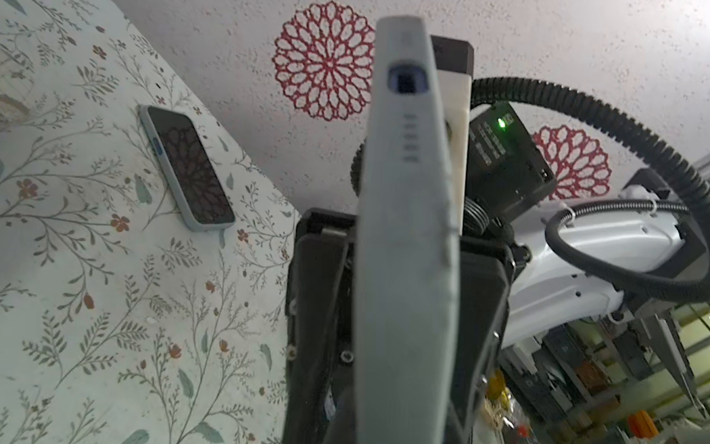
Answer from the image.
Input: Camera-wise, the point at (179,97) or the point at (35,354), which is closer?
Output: point at (35,354)
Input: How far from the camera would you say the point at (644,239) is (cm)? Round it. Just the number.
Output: 38
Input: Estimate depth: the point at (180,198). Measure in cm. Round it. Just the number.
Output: 49
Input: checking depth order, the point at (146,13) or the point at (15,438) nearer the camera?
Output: point at (15,438)
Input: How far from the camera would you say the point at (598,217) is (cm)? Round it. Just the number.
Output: 37
